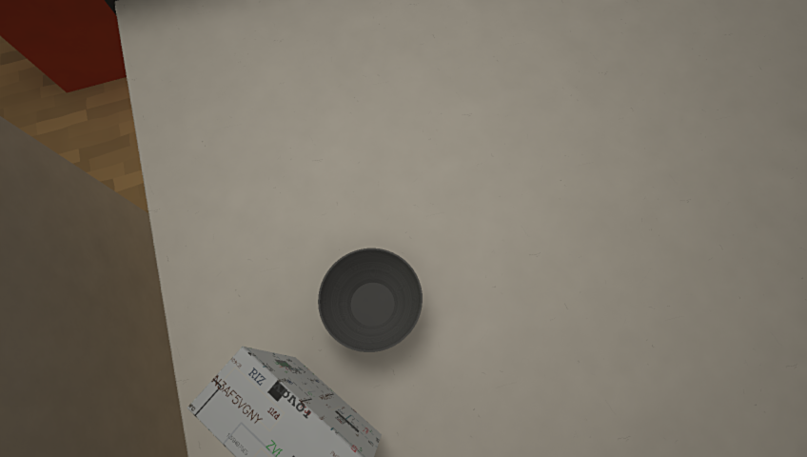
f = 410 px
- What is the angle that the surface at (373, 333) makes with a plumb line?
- About 44°
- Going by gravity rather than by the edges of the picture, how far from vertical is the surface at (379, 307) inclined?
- About 90°
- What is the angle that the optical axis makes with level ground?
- About 70°
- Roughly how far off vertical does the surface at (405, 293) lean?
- About 41°
